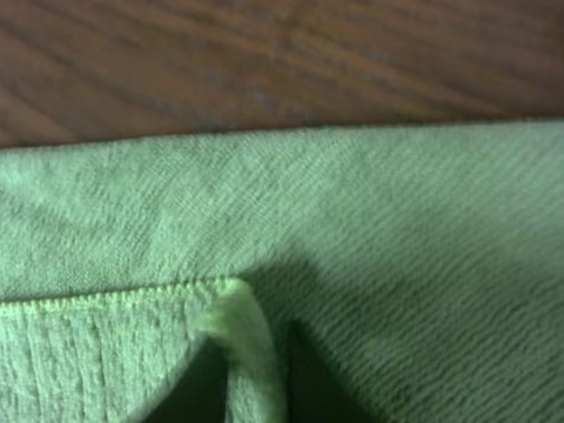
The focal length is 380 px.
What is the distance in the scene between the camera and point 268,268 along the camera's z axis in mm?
106

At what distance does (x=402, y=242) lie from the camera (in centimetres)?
10.2

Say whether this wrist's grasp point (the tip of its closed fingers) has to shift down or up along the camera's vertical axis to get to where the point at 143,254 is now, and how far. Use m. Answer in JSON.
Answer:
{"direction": "up", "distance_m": 0.021}

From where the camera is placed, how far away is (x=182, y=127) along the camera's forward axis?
11.7 cm

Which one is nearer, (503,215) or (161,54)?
(503,215)

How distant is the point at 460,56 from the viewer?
0.104 m

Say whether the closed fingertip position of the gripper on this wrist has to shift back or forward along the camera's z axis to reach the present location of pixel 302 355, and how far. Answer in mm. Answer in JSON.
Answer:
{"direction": "back", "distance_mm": 21}

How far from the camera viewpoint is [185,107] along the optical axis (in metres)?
0.117

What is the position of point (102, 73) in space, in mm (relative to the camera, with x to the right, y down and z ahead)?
(-60, -46, 123)

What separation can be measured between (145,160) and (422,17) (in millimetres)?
89

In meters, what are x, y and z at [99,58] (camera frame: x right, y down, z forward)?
(-0.062, -0.052, 0.123)

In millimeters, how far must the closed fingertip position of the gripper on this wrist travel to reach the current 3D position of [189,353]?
24

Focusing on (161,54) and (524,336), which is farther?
(161,54)

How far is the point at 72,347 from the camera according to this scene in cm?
11.1

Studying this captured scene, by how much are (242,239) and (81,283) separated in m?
0.054

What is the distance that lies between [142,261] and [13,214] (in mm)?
49

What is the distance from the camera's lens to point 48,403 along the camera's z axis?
0.111 meters

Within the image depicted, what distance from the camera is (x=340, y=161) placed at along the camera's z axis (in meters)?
0.105

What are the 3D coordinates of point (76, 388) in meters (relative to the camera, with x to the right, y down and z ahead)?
(-0.062, 0.054, 0.110)

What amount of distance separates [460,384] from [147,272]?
0.090 metres

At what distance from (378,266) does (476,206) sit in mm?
29

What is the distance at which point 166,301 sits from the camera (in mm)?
109

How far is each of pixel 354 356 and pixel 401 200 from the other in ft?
0.141

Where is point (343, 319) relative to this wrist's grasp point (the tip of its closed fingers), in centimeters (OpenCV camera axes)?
(2.4, -0.6, 0.8)

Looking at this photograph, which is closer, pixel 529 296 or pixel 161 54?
pixel 529 296
